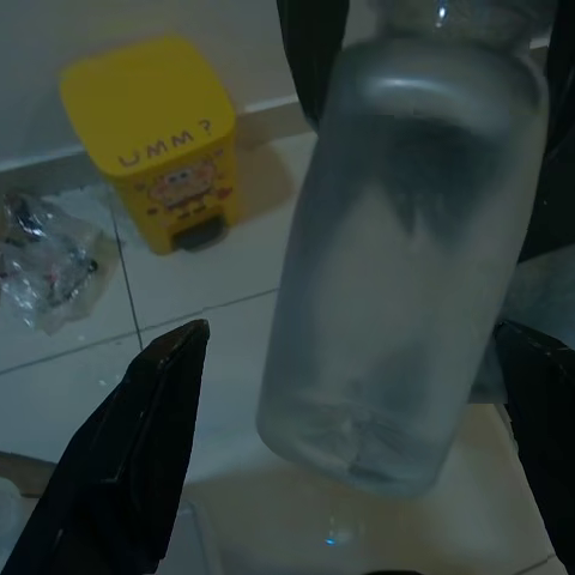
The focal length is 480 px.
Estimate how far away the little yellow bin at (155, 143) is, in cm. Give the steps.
Actual span ≈ 21.4 cm
Edge pixels: (103, 173), (229, 103)
Span in the image = √((229 − 103)² + (173 − 103)²) = 144 px
Distance from the camera = focal length × actual span / span in the image = 480 × 21.4 / 144 = 71.3 cm
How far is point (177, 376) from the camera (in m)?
0.089
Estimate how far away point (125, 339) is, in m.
0.840
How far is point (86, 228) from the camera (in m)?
0.848
